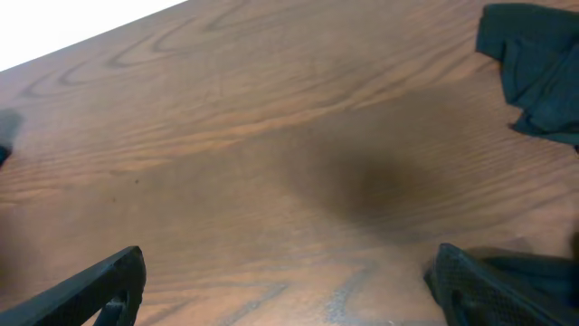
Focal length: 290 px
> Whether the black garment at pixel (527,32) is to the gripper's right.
Yep
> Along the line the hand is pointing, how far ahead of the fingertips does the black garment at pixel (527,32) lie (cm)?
28.3
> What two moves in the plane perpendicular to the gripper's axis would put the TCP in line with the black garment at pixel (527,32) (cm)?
26.5 to the right, 6.8 up
